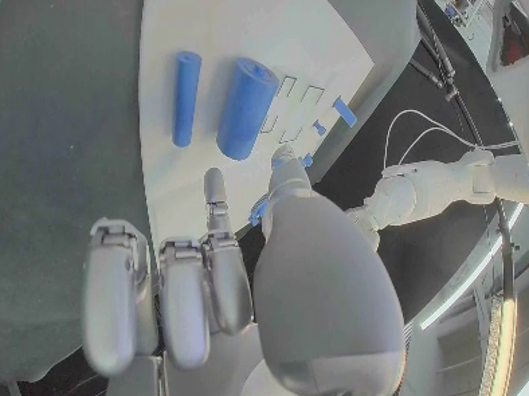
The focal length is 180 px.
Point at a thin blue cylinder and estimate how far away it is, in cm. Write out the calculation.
Location: (187, 98)
Edge pixels: (183, 147), (189, 52)
Size in the image = √((189 − 183)² + (147 − 52)²) = 95 px
Physical size ≈ 5.0 cm
Distance from the camera = focal length × physical size ÷ size in the image = 180 × 5.0 ÷ 95 = 9.5 cm
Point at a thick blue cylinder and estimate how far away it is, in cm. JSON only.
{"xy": [246, 108], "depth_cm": 11.2}
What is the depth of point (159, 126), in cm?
10.5
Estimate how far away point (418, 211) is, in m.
0.306
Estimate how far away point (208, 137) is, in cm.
14.7
